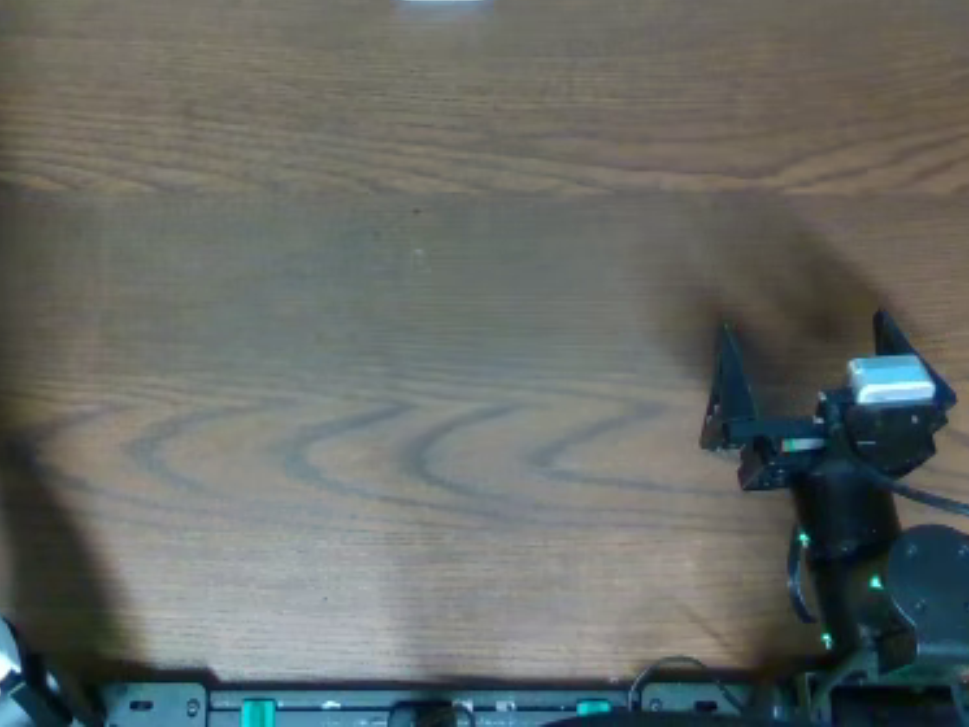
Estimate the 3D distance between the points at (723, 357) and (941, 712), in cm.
22.9
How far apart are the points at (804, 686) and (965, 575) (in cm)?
12.8
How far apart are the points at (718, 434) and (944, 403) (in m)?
0.133
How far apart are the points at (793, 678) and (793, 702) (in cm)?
1.7
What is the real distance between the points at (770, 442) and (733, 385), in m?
0.042
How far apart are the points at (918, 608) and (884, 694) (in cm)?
9.1
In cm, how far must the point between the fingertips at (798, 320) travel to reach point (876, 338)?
5.1
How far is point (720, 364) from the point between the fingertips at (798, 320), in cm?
5.9
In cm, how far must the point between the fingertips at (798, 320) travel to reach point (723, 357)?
5.9
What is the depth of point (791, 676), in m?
0.719
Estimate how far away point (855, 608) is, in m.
0.637
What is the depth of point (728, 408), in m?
0.705
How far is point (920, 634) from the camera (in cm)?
58.3
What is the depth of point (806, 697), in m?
0.672
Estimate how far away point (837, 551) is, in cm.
67.7
